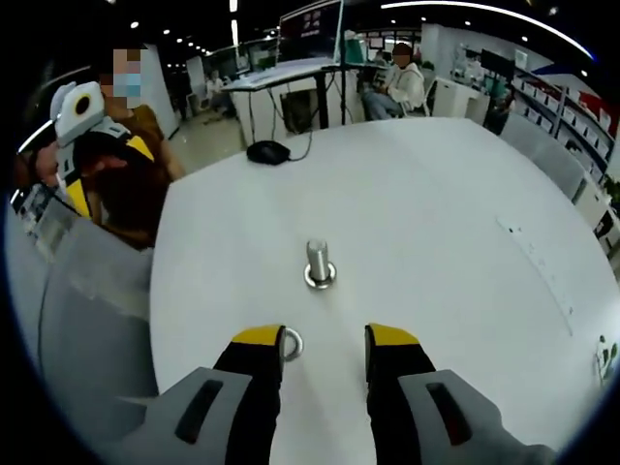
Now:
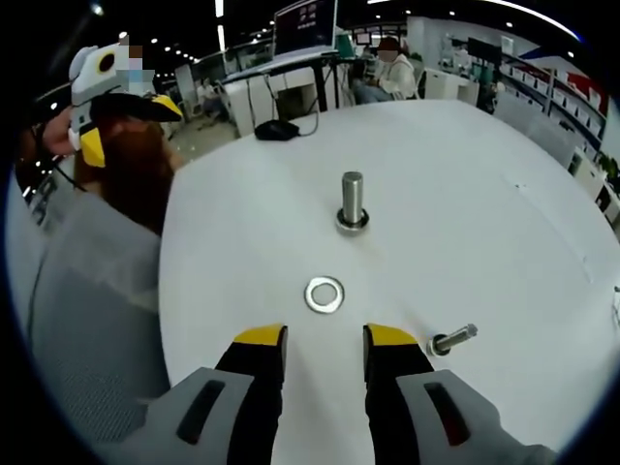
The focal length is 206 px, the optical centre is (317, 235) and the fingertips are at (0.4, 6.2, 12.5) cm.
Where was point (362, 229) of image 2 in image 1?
[331, 285]
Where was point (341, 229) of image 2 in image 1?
[310, 283]
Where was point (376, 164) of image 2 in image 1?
[363, 195]
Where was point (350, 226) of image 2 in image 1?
[318, 283]
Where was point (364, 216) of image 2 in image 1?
[334, 273]
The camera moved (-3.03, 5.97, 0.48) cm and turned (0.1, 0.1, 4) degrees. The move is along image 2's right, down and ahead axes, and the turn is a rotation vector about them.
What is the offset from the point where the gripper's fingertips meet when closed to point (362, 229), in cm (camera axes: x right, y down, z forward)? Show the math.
In image 1: (331, 285)
Lens distortion: small
Corrected for the turn = (331, 285) rotated by (-0.1, -0.1, -4) degrees = (334, 284)
Parallax in y = 284 - 229 = 55 px
Pixels from centre = 284 - 235 = 49 px
Depth = (focal length * move down - pixels from centre * move ahead) / parallax = (206 * 5.97 - 49 * 0.48) / 55 = (1229.82 - 23.52) / 55 = 1206.3 / 55 = 21.9 cm
Right of the camera = (x - centre x) * depth / focal length = (362 - 317) * 21.9 / 206 = 4.8 cm
Down from the camera = (y - centre y) * depth / focal length = (229 - 235) * 21.9 / 206 = -0.6 cm
Offset = (right, down, depth) - fingertips = (4.8, -0.6, 21.9) - (0.4, 6.2, 12.5) = (4.4, -6.8, 9.4) cm
Between the fingers? no
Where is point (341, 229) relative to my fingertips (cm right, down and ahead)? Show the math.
In image 1: (310, 283)
Lens distortion: small
Corrected for the turn = (310, 283) rotated by (-0.1, -0.1, -4) degrees = (313, 284)
Parallax in y = 284 - 229 = 55 px
Pixels from centre = 284 - 235 = 49 px
Depth = (focal length * move down - pixels from centre * move ahead) / parallax = (206 * 5.97 - 49 * 0.48) / 55 = (1229.82 - 23.52) / 55 = 1206.3 / 55 = 21.9 cm
Right of the camera = (x - centre x) * depth / focal length = (341 - 317) * 21.9 / 206 = 2.6 cm
Down from the camera = (y - centre y) * depth / focal length = (229 - 235) * 21.9 / 206 = -0.6 cm
Offset = (right, down, depth) - fingertips = (2.6, -0.6, 21.9) - (0.4, 6.2, 12.5) = (2.2, -6.8, 9.4) cm
Between the fingers? no
